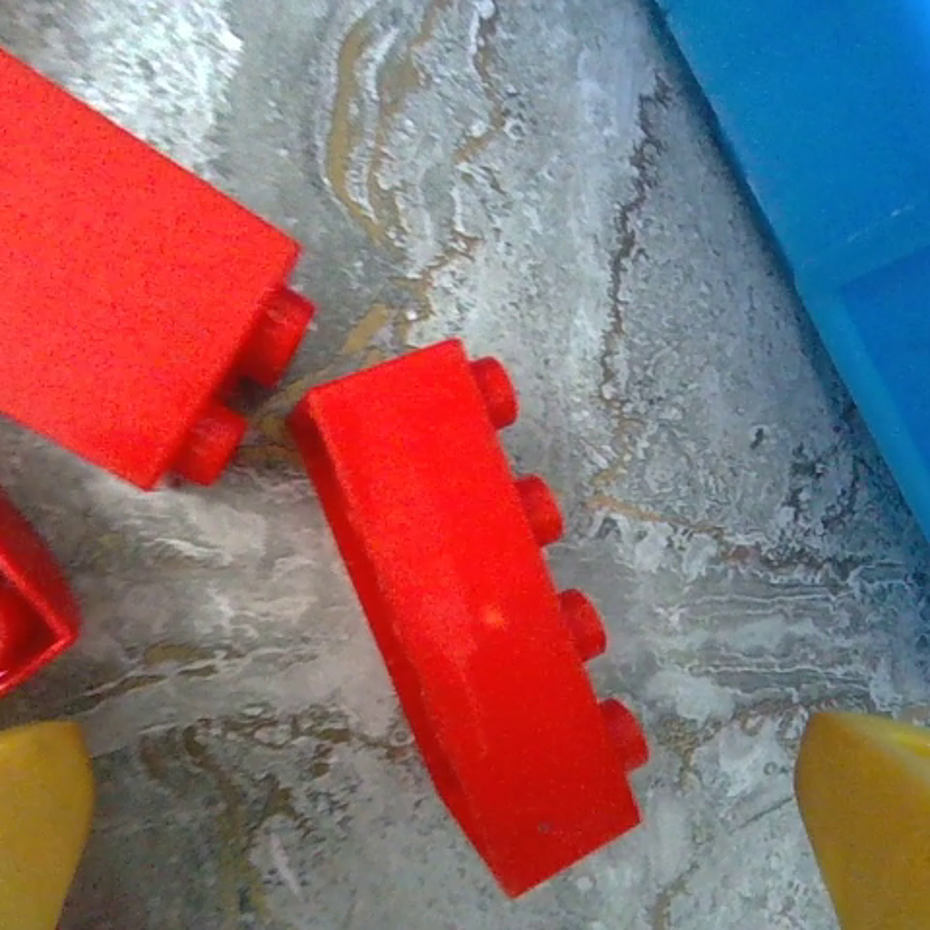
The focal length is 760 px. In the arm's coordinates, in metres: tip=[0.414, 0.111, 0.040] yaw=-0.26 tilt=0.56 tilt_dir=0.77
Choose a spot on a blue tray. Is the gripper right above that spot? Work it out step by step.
Blue tray: pixel (888, 124)
Where the gripper would land: (445, 752)
Gap right in the image ≈ 0.046 m
Gap up in the image ≈ 0.073 m
Image right, in the arm's axes = (cos(yaw), sin(yaw)) = (cos(-0.26), sin(-0.26)) = (0.966, -0.257)
Image up, in the arm's axes = (-sin(yaw), cos(yaw)) = (0.257, 0.966)
Move = gap right × image right + gap up × image up = 0.046 × (0.966, -0.257) + 0.073 × (0.257, 0.966) = (0.063, 0.059) m
Goal = tip + move = (0.414, 0.111) + (0.063, 0.059) = (0.477, 0.170) m
Distance to move = √(0.063² + 0.059²) = 0.086 m
Lined up (within 0.02 m)? 0.086 ≥ 0.02, so no
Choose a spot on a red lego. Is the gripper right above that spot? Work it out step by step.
Red lego: pixel (440, 537)
Where the gripper would land: (445, 752)
Gap right in the image ≈ -0.002 m
Gap up in the image ≈ 0.026 m
Image right, in the arm's axes = (cos(yaw), sin(yaw)) = (cos(-0.26), sin(-0.26)) = (0.966, -0.257)
Image up, in the arm's axes = (-sin(yaw), cos(yaw)) = (0.257, 0.966)
Move = gap right × image right + gap up × image up = -0.002 × (0.966, -0.257) + 0.026 × (0.257, 0.966) = (0.005, 0.026) m
Goal = tip + move = (0.414, 0.111) + (0.005, 0.026) = (0.419, 0.137) m
Distance to move = √(0.005² + 0.026²) = 0.026 m
Lined up (within 0.02 m)? 0.026 ≥ 0.02, so no
